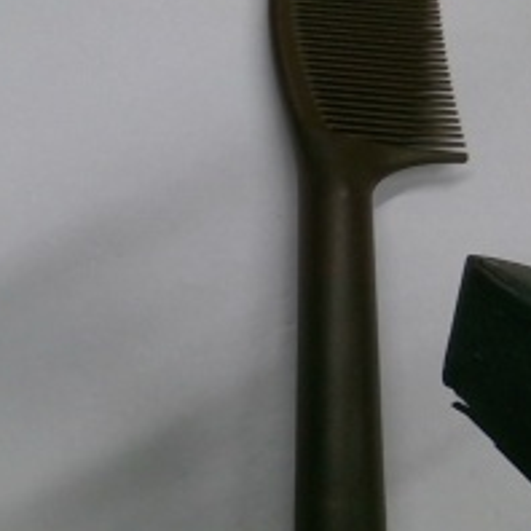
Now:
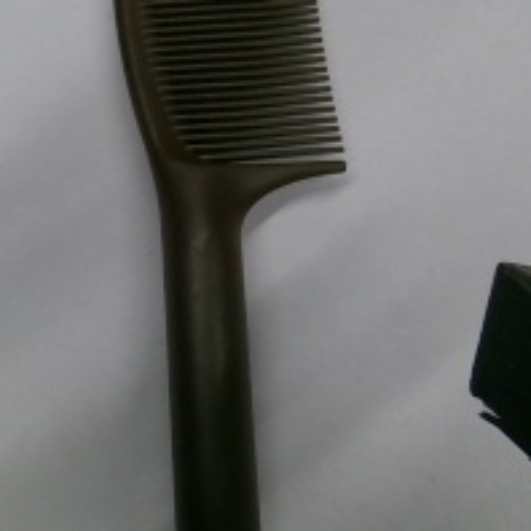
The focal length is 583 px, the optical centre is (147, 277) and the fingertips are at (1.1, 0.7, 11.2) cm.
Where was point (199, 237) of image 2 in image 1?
[337, 193]
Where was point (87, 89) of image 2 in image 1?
[236, 80]
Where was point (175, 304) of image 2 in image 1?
[312, 253]
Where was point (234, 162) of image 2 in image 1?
[369, 142]
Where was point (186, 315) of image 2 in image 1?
[322, 256]
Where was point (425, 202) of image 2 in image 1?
out of view
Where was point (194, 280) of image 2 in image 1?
[334, 222]
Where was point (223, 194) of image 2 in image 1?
[358, 160]
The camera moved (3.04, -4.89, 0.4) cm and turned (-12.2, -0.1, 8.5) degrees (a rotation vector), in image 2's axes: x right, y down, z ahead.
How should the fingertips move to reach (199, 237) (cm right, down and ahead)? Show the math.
In image 1: (337, 193)
Lens distortion: small
With the camera's turn undone = (337, 193) rotated by (12.2, 0.1, -8.5) degrees = (325, 31)
Parallax in y = 31 - 237 = -206 px
Pixels from centre = 31 - 277 = -246 px
Depth = (focal length * move down - pixels from centre * move ahead) / parallax = (583 * (-4.89) - (-246) * 0.4) / (-206) = (-2850.87 - (-98.4)) / (-206) = -2752.47 / (-206) = 13.4 cm
Right of the camera = (x - centre x) * depth / focal length = (199 - 147) * 13.4 / 583 = 1.2 cm
Down from the camera = (y - centre y) * depth / focal length = (237 - 277) * 13.4 / 583 = -0.9 cm
From the fingertips = (right, down, depth) - fingertips = (1.2, -0.9, 13.4) - (1.1, 0.7, 11.2) = (0.1, -1.6, 2.2) cm
Would closing now pinch that exact spot? no
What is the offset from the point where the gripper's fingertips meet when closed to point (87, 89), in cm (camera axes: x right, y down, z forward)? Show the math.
In image 1: (236, 80)
Lens distortion: small
With the camera's turn undone = (236, 80) rotated by (12.2, 0.1, -8.5) degrees = (203, -84)
Parallax in y = -84 - 89 = -173 px
Pixels from centre = -84 - 277 = -361 px
Depth = (focal length * move down - pixels from centre * move ahead) / parallax = (583 * (-4.89) - (-361) * 0.4) / (-173) = (-2850.87 - (-144.4)) / (-173) = -2706.47 / (-173) = 15.6 cm
Right of the camera = (x - centre x) * depth / focal length = (87 - 147) * 15.6 / 583 = -1.6 cm
Down from the camera = (y - centre y) * depth / focal length = (89 - 277) * 15.6 / 583 = -5.0 cm
From the fingertips = (right, down, depth) - fingertips = (-1.6, -5.0, 15.6) - (1.1, 0.7, 11.2) = (-2.7, -5.7, 4.4) cm
Would closing now pinch that exact spot? no
